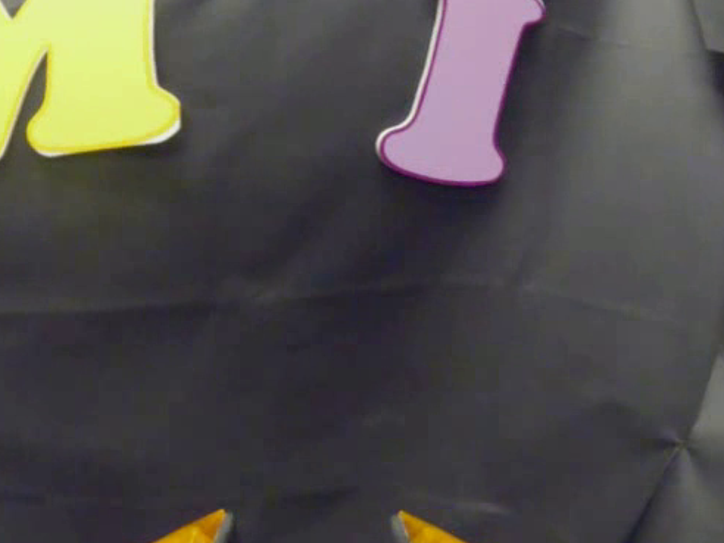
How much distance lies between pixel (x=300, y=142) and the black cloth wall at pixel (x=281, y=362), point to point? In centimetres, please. ~27.0 centimetres
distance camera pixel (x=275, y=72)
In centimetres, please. About 39.5 centimetres.
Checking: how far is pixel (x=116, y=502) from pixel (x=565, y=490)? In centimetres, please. Roughly 63.2 centimetres.
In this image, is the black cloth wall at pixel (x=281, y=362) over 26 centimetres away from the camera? yep
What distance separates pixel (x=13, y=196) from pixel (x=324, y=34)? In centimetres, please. Around 34.8 centimetres, point to point.
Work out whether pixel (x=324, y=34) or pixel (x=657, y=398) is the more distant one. I think pixel (x=657, y=398).
